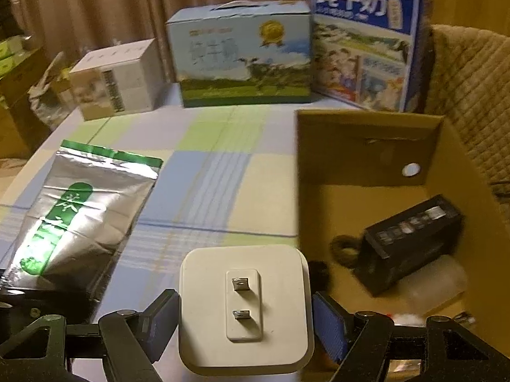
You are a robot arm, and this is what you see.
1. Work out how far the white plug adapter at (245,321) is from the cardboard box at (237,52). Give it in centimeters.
59.2 centimeters.
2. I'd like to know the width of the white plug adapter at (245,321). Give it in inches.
2.0 inches.
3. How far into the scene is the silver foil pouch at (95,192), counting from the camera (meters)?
0.175 meters.
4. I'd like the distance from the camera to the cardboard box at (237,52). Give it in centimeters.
59.3 centimeters.
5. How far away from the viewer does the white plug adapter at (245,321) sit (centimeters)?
12.2 centimeters.
